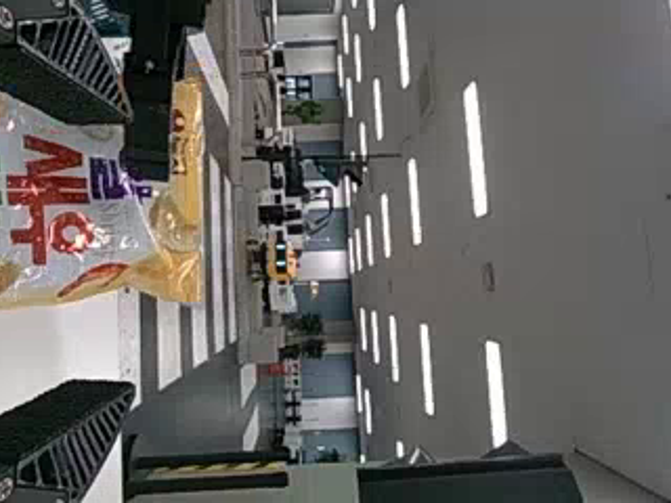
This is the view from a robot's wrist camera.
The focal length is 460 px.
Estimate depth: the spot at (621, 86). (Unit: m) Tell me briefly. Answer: Estimated at 2.47 metres.
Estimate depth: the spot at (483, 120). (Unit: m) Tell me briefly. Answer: Estimated at 4.25 metres.
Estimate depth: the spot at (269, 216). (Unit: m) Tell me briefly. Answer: Estimated at 9.27 metres.
